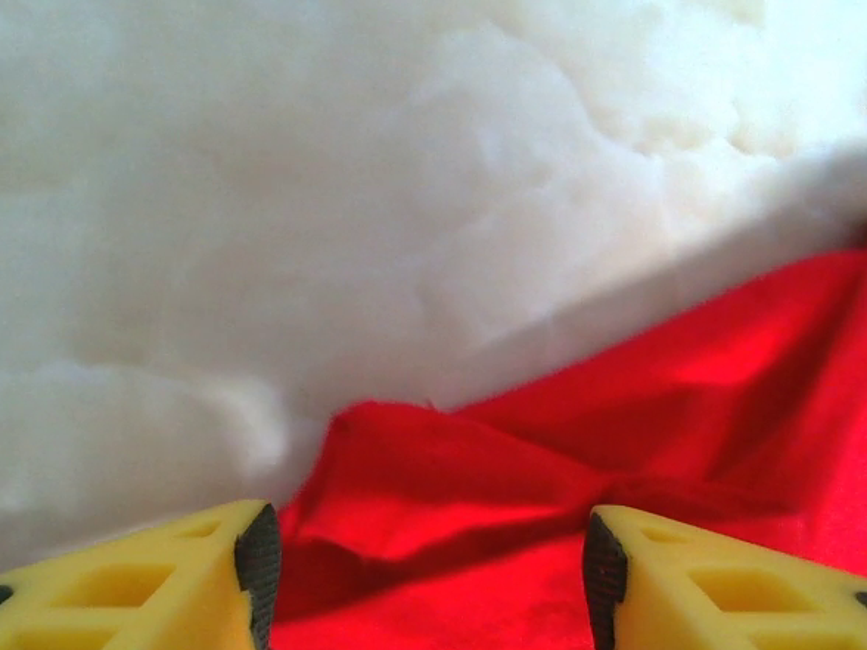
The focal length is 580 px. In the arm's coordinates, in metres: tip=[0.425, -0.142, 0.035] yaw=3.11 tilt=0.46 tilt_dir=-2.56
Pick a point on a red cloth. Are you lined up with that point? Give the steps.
Red cloth: pixel (749, 419)
Spot straight below the gripper: (416, 511)
Gap right in the picture ≈ 0.071 m
Gap up in the picture ≈ 0.009 m
Picture right, in the arm's axes = (cos(yaw), sin(yaw)) = (cos(3.11), sin(3.11)) = (-1.000, 0.032)
Picture up, in the arm's axes = (-sin(yaw), cos(yaw)) = (-0.032, -1.000)
Move = gap right × picture right + gap up × picture up = 0.071 × (-1.000, 0.032) + 0.009 × (-0.032, -1.000) = (-0.071, -0.007) m
New position = tip + move = (0.425, -0.142) + (-0.071, -0.007) = (0.354, -0.149) m
Length of the move = √((-0.071)² + (-0.007)²) = 0.071 m
Lined up (within 0.02 m)? 0.071 ≥ 0.02, so no
